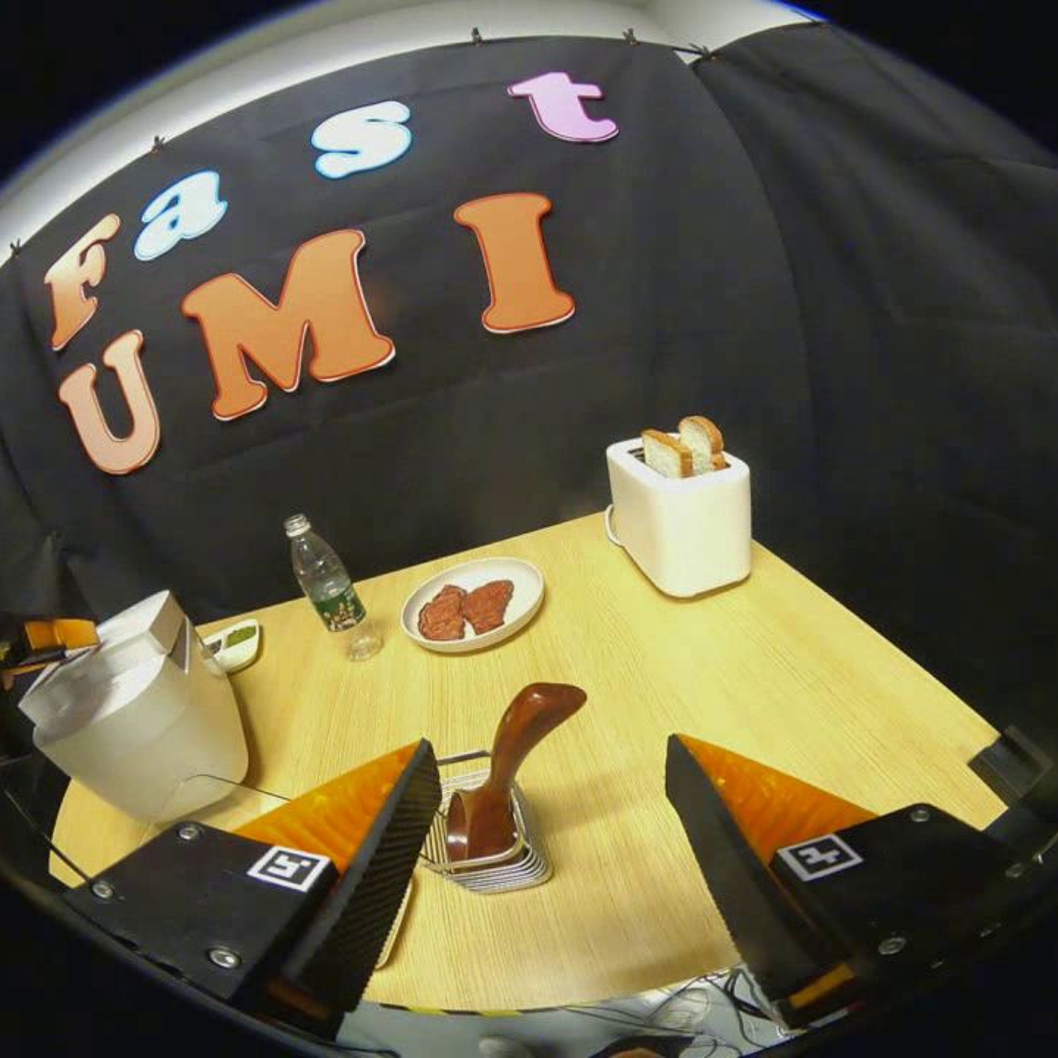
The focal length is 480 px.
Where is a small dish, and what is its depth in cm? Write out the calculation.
Location: (469, 575)
Edge pixels: (402, 629), (543, 582)
Apparent size = √((543 - 402)² + (629 - 582)²) = 149 px
Physical size ≈ 21.2 cm
Distance from the camera = focal length · physical size / apparent size = 480 · 21.2 / 149 = 68.3 cm
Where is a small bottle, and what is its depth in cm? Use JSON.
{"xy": [325, 582], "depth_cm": 54.5}
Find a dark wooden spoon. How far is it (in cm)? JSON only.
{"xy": [547, 703], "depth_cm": 20.1}
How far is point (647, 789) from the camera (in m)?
0.323
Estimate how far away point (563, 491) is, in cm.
90.8
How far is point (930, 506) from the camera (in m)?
0.625
